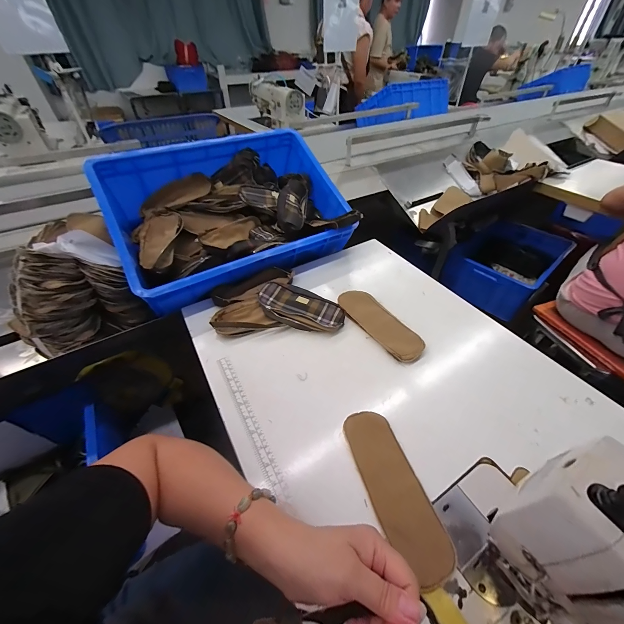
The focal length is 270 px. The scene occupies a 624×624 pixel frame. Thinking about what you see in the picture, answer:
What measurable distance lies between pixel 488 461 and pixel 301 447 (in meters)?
0.252

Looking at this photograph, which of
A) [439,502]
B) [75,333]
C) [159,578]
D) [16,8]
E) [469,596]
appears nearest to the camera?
[469,596]

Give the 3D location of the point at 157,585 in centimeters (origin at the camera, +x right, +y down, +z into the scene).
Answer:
(-21.1, 37.4, 37.5)

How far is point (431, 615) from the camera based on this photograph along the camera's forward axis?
27.5 centimetres

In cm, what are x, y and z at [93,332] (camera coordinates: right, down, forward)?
(-42.4, 3.9, 53.3)

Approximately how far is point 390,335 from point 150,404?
0.731 m

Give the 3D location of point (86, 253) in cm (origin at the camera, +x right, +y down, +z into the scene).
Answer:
(-44.4, -11.6, 54.2)

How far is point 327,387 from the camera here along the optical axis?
17.88 inches

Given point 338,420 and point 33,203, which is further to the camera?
point 33,203

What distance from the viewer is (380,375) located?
1.534 ft

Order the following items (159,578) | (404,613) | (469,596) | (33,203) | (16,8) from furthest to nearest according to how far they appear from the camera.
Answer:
(16,8) → (33,203) → (159,578) → (469,596) → (404,613)

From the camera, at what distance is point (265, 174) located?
77.6cm

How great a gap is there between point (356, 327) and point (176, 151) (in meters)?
0.586

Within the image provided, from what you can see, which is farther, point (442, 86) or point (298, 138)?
point (442, 86)

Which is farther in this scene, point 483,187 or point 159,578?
point 483,187

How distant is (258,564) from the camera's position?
24.4 centimetres

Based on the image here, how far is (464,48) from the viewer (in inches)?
74.61

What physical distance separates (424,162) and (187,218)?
95.5 cm

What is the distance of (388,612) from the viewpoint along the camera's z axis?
20.6cm

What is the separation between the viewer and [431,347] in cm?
49.3

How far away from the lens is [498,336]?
0.506 m

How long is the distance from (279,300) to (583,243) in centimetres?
132.5

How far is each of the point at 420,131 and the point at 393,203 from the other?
1.460 ft
